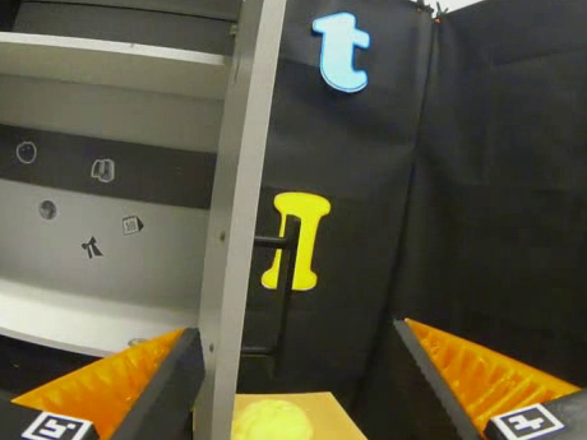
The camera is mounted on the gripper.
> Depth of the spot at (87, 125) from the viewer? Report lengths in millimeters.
700 millimeters
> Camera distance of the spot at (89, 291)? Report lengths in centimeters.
73.8 centimeters
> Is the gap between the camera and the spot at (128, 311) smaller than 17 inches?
nope
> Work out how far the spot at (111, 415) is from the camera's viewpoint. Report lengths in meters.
0.093 meters
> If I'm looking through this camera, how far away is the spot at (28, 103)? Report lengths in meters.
0.654 meters
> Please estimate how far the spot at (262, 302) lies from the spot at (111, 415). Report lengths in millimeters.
1088 millimeters
